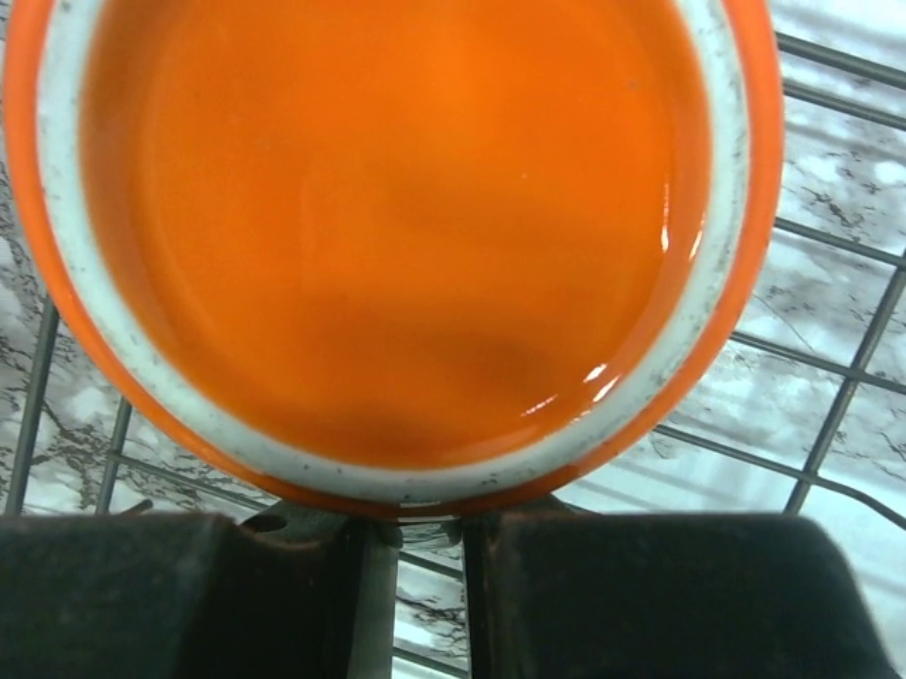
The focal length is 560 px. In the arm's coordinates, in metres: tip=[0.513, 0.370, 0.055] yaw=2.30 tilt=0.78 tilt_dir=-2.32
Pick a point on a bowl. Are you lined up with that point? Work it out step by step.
Bowl: at (401, 255)
Going straight down, the gripper lands at: (446, 395)
Gap right in the image ≈ 0.003 m
Gap up in the image ≈ 0.039 m
Image right, in the arm's axes = (cos(yaw), sin(yaw)) = (cos(2.30), sin(2.30)) = (-0.666, 0.746)
Image up, in the arm's axes = (-sin(yaw), cos(yaw)) = (-0.746, -0.666)
Move = gap right * image right + gap up * image up = 0.003 * (-0.666, 0.746) + 0.039 * (-0.746, -0.666) = (-0.031, -0.024) m
Target = tip + move = (0.513, 0.370) + (-0.031, -0.024) = (0.482, 0.346) m
Length of the move = sqrt((-0.031)^2 + (-0.024)^2) = 0.039 m
Lined up (within 0.02 m)? 0.039 >= 0.02, so no
